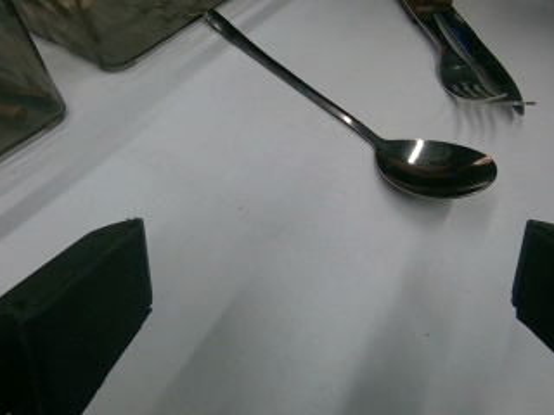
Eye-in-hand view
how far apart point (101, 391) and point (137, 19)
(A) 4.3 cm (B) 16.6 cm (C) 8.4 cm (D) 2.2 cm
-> B
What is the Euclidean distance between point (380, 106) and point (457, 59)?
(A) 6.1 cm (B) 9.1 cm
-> A
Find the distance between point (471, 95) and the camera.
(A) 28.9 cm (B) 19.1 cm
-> B
